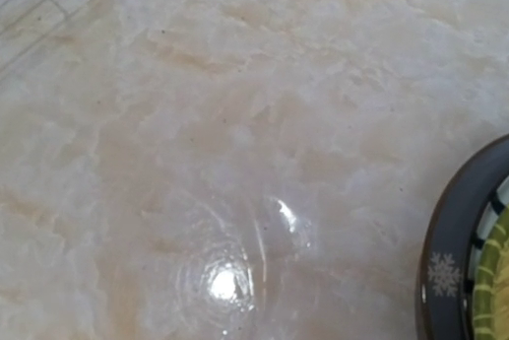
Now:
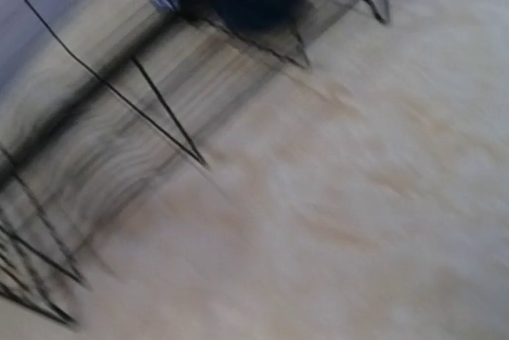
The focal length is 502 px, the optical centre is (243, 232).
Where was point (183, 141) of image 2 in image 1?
out of view
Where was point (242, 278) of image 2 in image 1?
[79, 96]
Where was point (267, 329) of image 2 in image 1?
[102, 146]
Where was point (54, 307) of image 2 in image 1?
out of view
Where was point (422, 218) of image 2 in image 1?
[272, 48]
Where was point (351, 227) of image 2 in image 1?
[199, 51]
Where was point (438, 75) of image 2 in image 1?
out of view
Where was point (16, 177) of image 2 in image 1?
out of view
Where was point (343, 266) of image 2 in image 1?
[186, 87]
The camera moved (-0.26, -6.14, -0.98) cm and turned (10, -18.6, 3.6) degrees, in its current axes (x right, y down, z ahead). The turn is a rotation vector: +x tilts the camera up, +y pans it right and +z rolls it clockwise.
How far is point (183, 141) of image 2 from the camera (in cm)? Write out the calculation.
In image 1: out of view, so can't triangulate
Estimated depth ~ 45.1 cm
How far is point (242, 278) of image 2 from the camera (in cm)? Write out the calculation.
In image 1: (79, 96)
Lens distortion: too large to triangulate
Estimated depth ~ 36.4 cm
